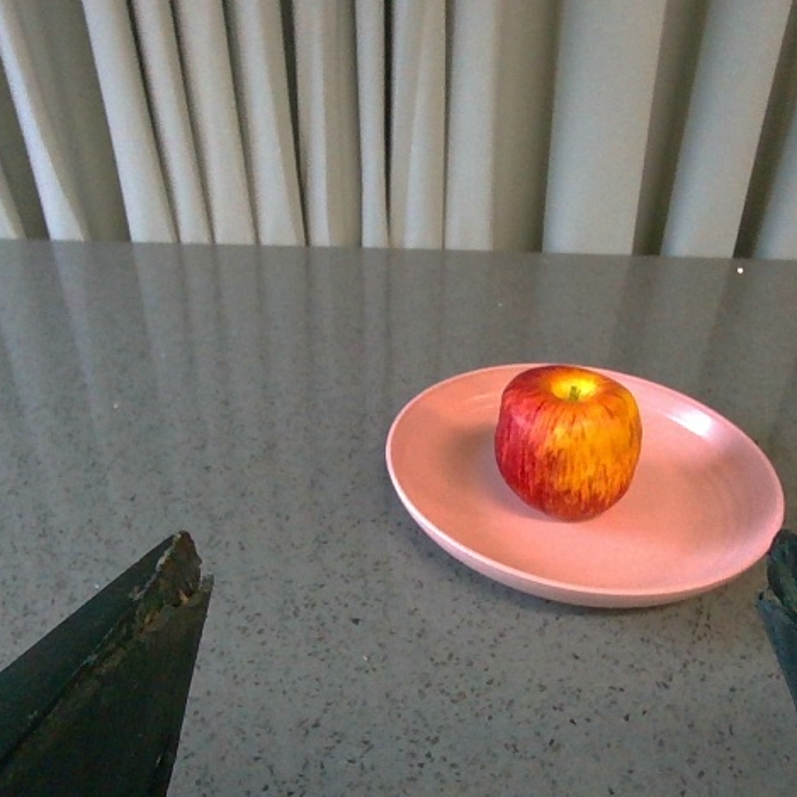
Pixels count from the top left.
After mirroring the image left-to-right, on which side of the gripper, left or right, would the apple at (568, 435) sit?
left
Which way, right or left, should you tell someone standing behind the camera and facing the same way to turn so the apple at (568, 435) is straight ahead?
right
